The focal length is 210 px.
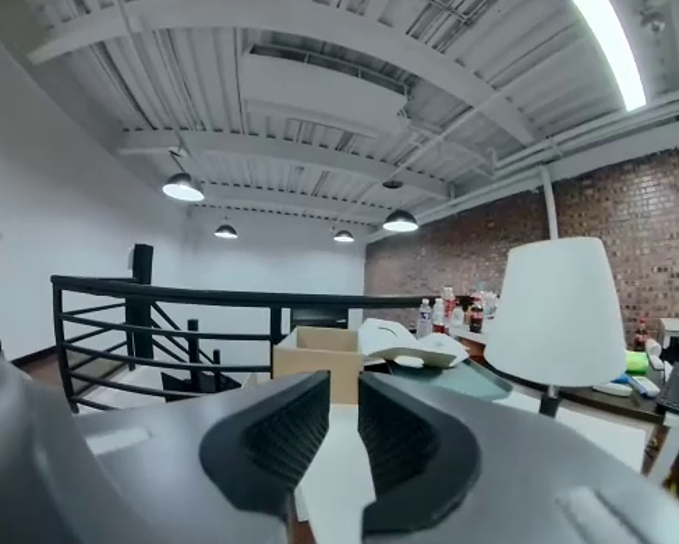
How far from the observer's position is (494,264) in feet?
9.112

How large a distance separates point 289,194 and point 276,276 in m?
2.508

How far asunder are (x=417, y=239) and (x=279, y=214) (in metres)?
4.062

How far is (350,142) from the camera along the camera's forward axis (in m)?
2.732

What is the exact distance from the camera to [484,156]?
7.587 ft

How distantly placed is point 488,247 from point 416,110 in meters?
2.281

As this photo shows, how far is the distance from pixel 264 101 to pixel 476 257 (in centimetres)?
360.7

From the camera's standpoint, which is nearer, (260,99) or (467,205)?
(260,99)

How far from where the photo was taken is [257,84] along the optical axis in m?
1.372

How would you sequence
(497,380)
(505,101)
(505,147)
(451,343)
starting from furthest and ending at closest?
(505,147), (505,101), (451,343), (497,380)

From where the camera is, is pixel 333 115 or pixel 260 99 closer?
pixel 260 99

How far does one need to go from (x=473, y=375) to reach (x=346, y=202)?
16.330 feet

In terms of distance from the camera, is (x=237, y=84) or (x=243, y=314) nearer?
(x=237, y=84)

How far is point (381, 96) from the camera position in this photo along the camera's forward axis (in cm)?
152.6

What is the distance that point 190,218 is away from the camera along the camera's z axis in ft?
17.384

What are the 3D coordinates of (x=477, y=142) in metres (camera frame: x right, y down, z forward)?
(1.861, -1.753, 2.268)

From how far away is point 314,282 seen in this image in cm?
639.8

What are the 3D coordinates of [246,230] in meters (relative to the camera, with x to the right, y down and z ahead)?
(-2.745, -1.201, 5.867)

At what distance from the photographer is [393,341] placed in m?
0.694

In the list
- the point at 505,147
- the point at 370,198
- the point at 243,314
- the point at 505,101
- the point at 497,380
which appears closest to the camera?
the point at 497,380

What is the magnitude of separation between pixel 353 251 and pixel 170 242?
205.56 inches

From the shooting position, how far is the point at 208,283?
5.431m

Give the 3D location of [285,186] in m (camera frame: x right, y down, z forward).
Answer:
(-1.186, -1.856, 4.320)
